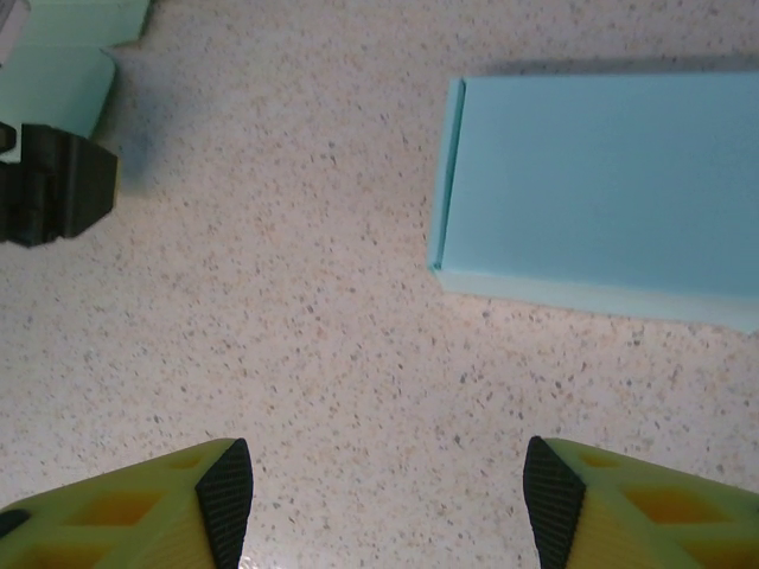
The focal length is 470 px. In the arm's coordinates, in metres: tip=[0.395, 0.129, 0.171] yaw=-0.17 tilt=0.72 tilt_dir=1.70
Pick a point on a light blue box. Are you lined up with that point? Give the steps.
Light blue box: pixel (594, 192)
Going straight down, the gripper lands at: (463, 418)
Offset right in the picture ≈ 0.067 m
Offset up in the picture ≈ 0.100 m
Picture right, in the arm's axes = (cos(yaw), sin(yaw)) = (cos(-0.17), sin(-0.17)) = (0.986, -0.169)
Picture up, in the arm's axes = (-sin(yaw), cos(yaw)) = (0.169, 0.986)
Move = offset right × picture right + offset up × picture up = 0.067 × (0.986, -0.169) + 0.100 × (0.169, 0.986) = (0.083, 0.087) m
New position = tip + move = (0.395, 0.129) + (0.083, 0.087) = (0.478, 0.216) m
Length of the move = √(0.083² + 0.087²) = 0.120 m
Lined up (within 0.02 m)? 0.120 ≥ 0.02, so no
